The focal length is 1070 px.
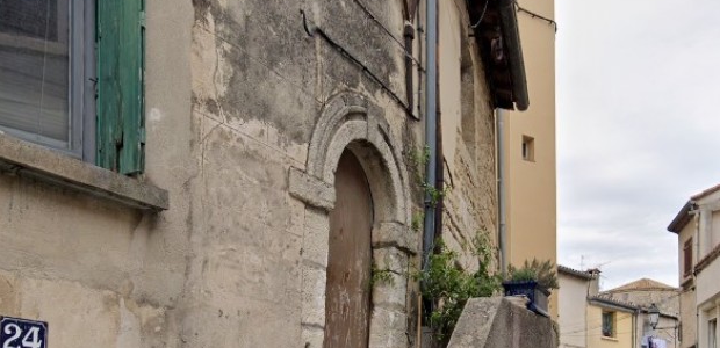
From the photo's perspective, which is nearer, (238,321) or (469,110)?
(238,321)

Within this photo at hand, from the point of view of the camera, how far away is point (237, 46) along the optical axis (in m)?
5.37

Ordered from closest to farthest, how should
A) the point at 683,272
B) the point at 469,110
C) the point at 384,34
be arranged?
the point at 384,34, the point at 469,110, the point at 683,272

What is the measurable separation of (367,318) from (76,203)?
9.89ft

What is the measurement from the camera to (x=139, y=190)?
4521mm

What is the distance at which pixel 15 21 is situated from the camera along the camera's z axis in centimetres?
431

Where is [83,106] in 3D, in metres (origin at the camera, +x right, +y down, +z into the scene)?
(-1.13, -0.28, 4.59)

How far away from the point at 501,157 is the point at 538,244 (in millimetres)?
4719

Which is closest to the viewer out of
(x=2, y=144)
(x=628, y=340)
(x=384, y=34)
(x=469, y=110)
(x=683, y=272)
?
(x=2, y=144)

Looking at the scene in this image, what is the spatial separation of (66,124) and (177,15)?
2.50 ft

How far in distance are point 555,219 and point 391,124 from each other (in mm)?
13266

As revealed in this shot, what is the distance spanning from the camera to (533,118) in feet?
66.2

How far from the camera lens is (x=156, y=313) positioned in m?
4.68

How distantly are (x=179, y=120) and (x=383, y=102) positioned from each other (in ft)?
7.75

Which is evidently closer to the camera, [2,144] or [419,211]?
[2,144]

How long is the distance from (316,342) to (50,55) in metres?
2.23

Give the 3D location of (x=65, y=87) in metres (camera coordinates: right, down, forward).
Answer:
(-1.18, -0.35, 4.53)

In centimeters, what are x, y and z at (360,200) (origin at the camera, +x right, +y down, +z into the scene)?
(1, 17, 699)

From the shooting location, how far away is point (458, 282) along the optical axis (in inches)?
295

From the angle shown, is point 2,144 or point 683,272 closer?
point 2,144

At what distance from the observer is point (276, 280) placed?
5.59 metres

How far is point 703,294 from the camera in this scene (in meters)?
23.4

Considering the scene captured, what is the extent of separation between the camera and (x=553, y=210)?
19.9m
